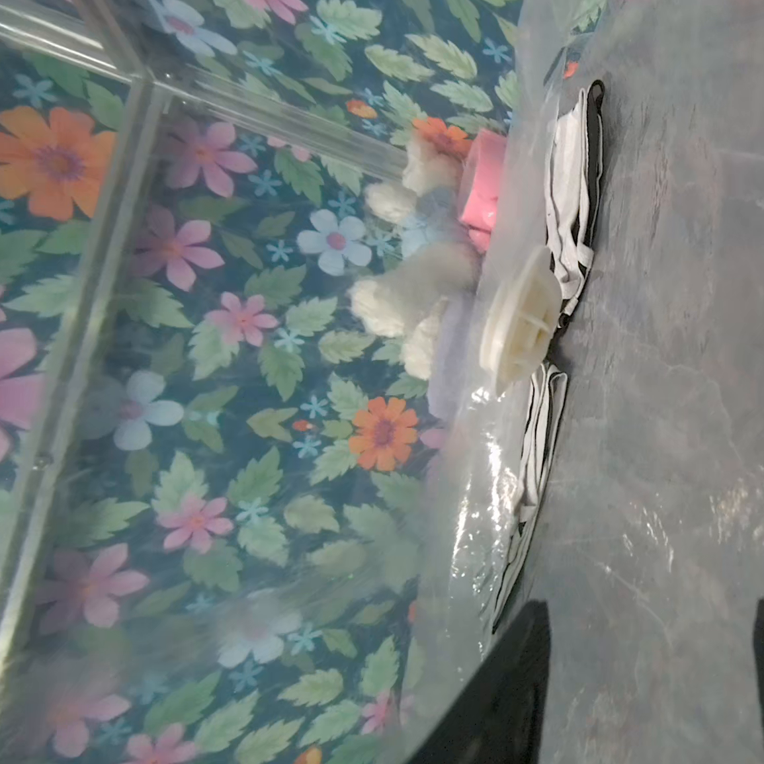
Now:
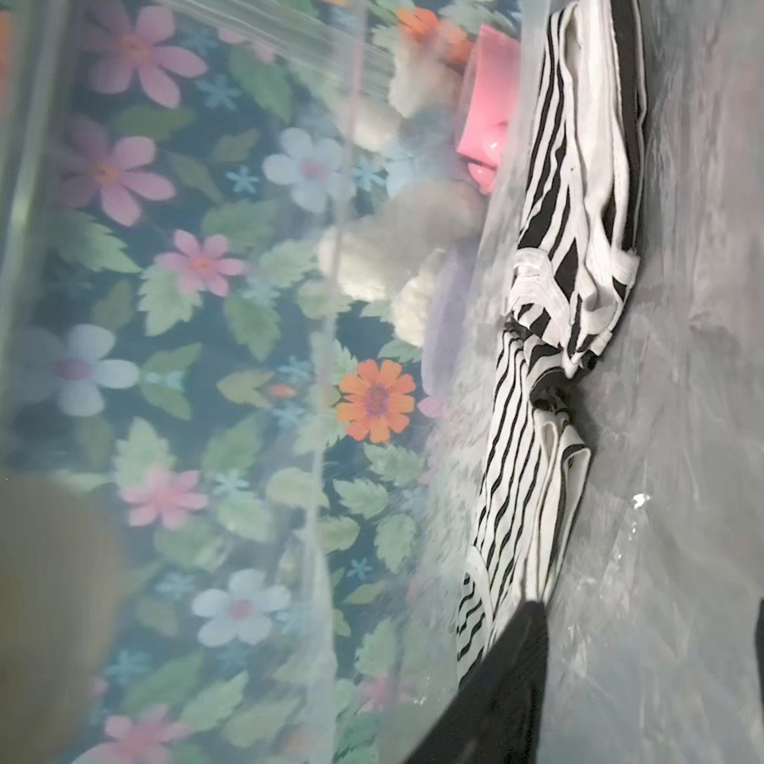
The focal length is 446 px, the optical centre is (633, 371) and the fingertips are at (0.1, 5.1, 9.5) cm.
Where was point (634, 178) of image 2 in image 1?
[592, 206]
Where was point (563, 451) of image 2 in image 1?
[549, 377]
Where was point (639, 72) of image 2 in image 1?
[599, 152]
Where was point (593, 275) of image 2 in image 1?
[565, 266]
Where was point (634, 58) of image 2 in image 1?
[596, 146]
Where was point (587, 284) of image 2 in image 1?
[561, 271]
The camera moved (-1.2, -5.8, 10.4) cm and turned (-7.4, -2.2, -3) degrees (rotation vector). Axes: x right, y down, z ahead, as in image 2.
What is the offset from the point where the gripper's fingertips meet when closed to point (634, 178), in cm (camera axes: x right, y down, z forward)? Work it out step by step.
Match in image 1: (592, 206)
Lens distortion: small, but non-square pixels can throw off triangulation
Depth ≈ 19.8 cm
Right of the camera ≈ 0.0 cm
Down from the camera ≈ -8.0 cm
Offset = (right, down, depth) - fingertips = (0.0, -8.0, 19.8) - (0.1, 5.1, 9.5) = (-0.1, -13.1, 10.3) cm
Is that point where the fingertips would close? no
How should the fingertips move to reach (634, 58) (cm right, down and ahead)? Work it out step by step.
Match in image 1: (596, 146)
Lens distortion: small, but non-square pixels can throw off triangulation
Depth ≈ 20.1 cm
Right of the camera ≈ 0.0 cm
Down from the camera ≈ -13.2 cm
Offset = (right, down, depth) - fingertips = (0.0, -13.2, 20.1) - (0.1, 5.1, 9.5) = (-0.1, -18.3, 10.6) cm
Is that point where the fingertips would close? no
